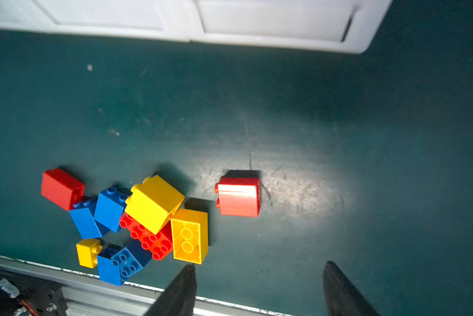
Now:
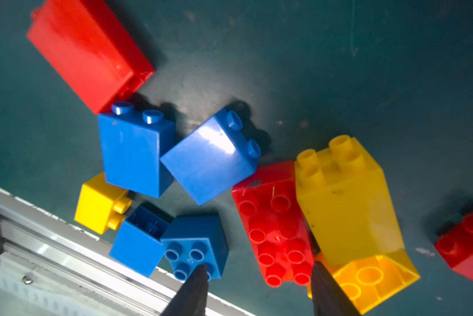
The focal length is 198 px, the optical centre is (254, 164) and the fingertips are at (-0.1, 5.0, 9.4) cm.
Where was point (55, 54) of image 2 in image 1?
[49, 195]
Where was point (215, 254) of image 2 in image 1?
[134, 255]
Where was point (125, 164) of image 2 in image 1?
[85, 227]
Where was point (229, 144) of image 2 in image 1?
[111, 201]
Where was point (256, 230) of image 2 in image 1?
[132, 232]
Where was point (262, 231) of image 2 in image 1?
[136, 232]
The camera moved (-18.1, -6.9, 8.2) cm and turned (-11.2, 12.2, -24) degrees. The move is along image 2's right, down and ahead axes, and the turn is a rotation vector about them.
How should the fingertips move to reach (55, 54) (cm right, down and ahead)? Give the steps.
Same point in image 1: (49, 195)
Lens distortion: small
Without the rotation = (49, 195) rotated by (11.2, -12.2, 24) degrees = (-59, 32)
Shift in x = -59 − 55 = -114 px
Pixels from centre = -59 − 254 = -313 px
Depth = (focal length × move right − pixels from centre × move ahead) / shift = (198 × (-18.1) − (-313) × 8.2) / (-114) = (-3583.8 − (-2566.6)) / (-114) = -1017.2 / (-114) = 8.9 cm
Right of the camera ≈ -9.0 cm
Down from the camera ≈ -4.6 cm
From the fingertips = (right, down, depth) − fingertips = (-9.0, -4.6, 8.9) − (-0.1, 5.0, 9.4) = (-8.9, -9.6, -0.5) cm
Between the fingers? no
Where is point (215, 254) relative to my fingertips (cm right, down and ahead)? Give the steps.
Same point in image 1: (134, 255)
Lens distortion: small
Without the rotation = (134, 255) rotated by (11.2, -12.2, 24) degrees = (51, 153)
Shift in x = 51 − 215 = -164 px
Pixels from centre = 51 − 254 = -203 px
Depth = (focal length × move right − pixels from centre × move ahead) / shift = (198 × (-18.1) − (-203) × 8.2) / (-164) = (-3583.8 − (-1664.6)) / (-164) = -1919.2 / (-164) = 11.7 cm
Right of the camera ≈ -2.3 cm
Down from the camera ≈ 5.0 cm
From the fingertips = (right, down, depth) − fingertips = (-2.3, 5.0, 11.7) − (-0.1, 5.0, 9.4) = (-2.2, 0.0, 2.3) cm
Between the fingers? no
